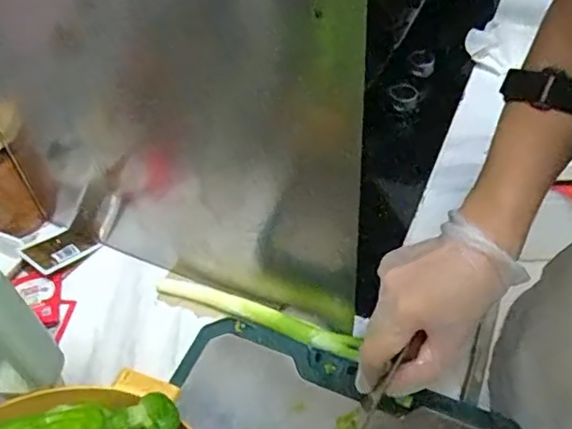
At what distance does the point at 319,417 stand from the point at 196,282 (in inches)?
7.87

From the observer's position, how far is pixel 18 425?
0.346 meters

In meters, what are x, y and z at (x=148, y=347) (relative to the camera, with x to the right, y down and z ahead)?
(-0.146, 0.141, 0.598)

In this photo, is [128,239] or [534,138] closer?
[534,138]

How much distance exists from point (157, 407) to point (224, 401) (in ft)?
0.484

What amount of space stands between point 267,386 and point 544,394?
252 mm

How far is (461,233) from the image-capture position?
0.400 meters

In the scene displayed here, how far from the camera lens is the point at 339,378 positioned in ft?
1.658

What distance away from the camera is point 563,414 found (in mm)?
482

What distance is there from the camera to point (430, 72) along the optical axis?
0.820 m

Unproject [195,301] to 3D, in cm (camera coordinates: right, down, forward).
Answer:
(-9.6, 9.1, 59.0)

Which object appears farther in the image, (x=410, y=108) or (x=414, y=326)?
(x=410, y=108)

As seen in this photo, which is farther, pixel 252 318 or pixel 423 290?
pixel 252 318

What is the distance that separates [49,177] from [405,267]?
1.781 ft

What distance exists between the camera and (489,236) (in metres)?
0.388

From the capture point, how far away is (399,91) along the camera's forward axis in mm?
761

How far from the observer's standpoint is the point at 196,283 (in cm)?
60.0

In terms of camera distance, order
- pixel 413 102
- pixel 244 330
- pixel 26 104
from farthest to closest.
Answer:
pixel 413 102 > pixel 26 104 > pixel 244 330

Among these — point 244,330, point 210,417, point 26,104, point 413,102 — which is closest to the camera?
point 210,417

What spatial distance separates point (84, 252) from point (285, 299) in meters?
0.248

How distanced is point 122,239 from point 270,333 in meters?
0.221

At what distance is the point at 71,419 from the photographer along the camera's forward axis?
1.183 ft

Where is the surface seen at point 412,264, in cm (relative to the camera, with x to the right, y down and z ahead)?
(9.0, 3.6, 39.3)
